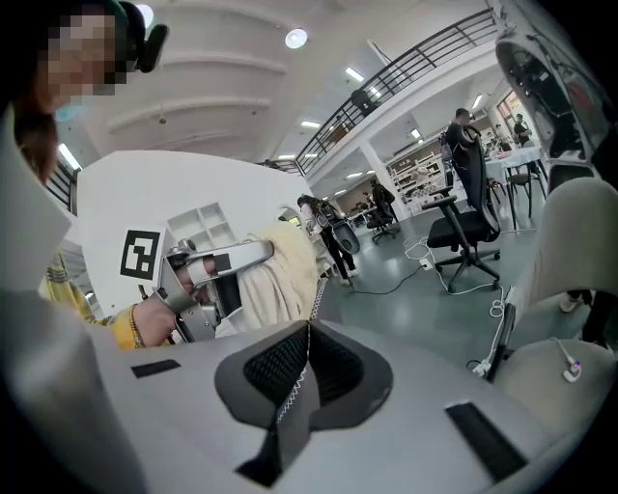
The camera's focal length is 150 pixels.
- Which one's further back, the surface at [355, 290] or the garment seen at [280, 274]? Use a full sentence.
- Between the garment seen at [280, 274] and the surface at [355, 290], the one that lies farther from the camera is the surface at [355, 290].
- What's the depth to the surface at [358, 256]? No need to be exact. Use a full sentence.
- From the viewpoint of this photo, the surface at [358, 256] is 2.9 m away.
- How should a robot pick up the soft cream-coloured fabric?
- Pinch a fold of it firmly and lift slowly so that it doesn't snag or slip.
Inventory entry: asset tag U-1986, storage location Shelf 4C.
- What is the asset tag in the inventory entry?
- U-1986
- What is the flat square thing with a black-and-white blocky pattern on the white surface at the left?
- A printed fiducial marker
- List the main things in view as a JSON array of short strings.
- ["office chair", "cream fabric", "handheld gripper", "square marker", "people", "railing", "ceiling lights", "table", "cables"]
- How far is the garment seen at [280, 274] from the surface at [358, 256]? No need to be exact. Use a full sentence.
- From the garment seen at [280, 274] to the surface at [358, 256] it is 2.9 m.
